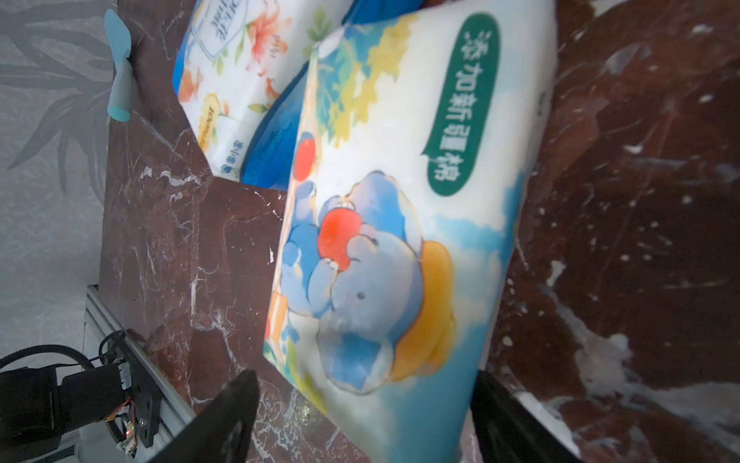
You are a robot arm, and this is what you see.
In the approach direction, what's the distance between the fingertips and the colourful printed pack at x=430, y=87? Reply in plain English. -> Approx. 2.4 cm.
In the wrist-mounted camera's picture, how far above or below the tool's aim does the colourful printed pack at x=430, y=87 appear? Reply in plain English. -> Around 8.9 cm up, I think.
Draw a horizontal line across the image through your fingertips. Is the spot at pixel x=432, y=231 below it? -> No.
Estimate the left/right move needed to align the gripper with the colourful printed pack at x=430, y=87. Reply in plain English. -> Around 2.0 cm to the right.
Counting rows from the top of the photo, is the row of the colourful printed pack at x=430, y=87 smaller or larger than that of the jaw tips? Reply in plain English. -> The row number is smaller for the colourful printed pack at x=430, y=87.
